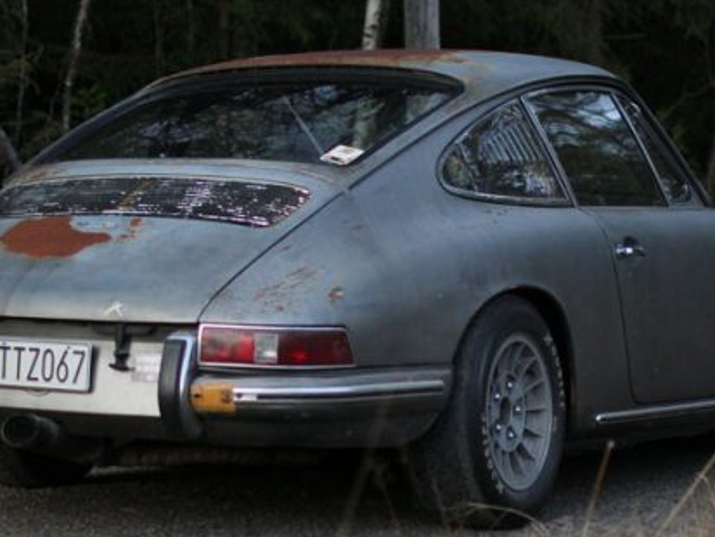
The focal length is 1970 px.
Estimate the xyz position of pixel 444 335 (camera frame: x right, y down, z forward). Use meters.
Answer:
(0.26, 0.20, 6.02)

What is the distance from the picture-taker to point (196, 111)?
6.88 meters

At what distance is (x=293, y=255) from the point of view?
19.0 ft

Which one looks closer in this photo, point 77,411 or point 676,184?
point 77,411

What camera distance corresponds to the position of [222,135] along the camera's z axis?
6.64m

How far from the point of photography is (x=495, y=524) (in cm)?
630

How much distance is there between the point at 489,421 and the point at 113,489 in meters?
1.58

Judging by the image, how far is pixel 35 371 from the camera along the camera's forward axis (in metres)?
5.87

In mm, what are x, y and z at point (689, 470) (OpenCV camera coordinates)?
(1303, 796, 7849)

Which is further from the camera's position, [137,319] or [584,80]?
[584,80]

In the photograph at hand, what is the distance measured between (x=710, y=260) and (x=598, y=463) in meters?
0.97

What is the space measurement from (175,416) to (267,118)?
4.65ft

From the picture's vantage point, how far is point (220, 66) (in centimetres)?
726

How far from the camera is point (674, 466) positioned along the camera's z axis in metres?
7.90

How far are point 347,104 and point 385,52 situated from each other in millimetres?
599

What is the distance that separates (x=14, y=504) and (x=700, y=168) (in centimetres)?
1615

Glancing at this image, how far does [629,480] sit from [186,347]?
2506 mm

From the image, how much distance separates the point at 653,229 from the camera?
286 inches

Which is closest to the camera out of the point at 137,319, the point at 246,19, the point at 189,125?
the point at 137,319

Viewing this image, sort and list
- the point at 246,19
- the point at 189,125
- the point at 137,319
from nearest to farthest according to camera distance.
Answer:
the point at 137,319
the point at 189,125
the point at 246,19

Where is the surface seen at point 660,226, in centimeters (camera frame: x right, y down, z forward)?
(110, -15, 732)

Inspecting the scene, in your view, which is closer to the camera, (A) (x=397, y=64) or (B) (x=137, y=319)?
(B) (x=137, y=319)

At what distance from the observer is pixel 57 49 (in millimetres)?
16223
